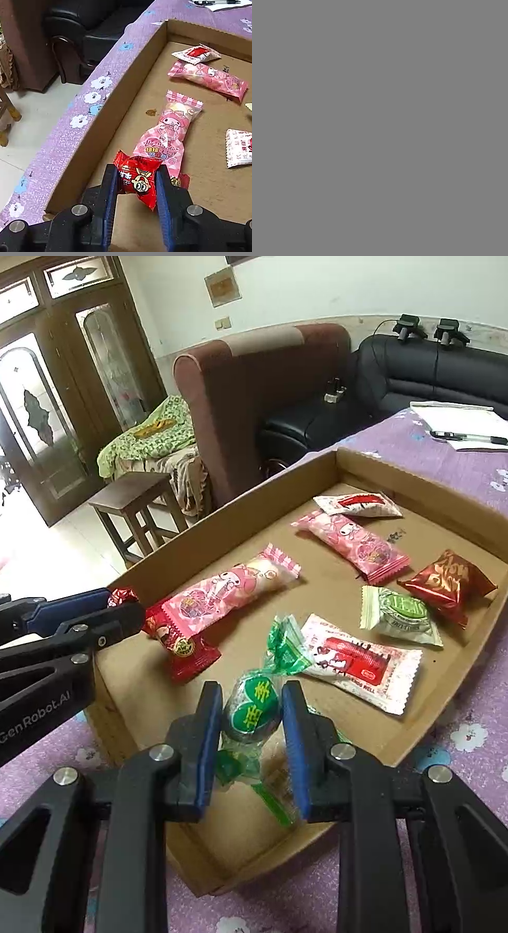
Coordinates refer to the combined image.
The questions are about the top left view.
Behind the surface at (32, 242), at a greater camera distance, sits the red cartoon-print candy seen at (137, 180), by 5.1 centimeters.
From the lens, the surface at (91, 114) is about 22.1 centimeters away.
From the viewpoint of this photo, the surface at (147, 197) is 11.6 centimeters away.
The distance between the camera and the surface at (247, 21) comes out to 36.6 centimeters.
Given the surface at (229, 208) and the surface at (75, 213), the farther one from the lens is the surface at (229, 208).
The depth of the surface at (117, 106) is 20.2 centimeters.
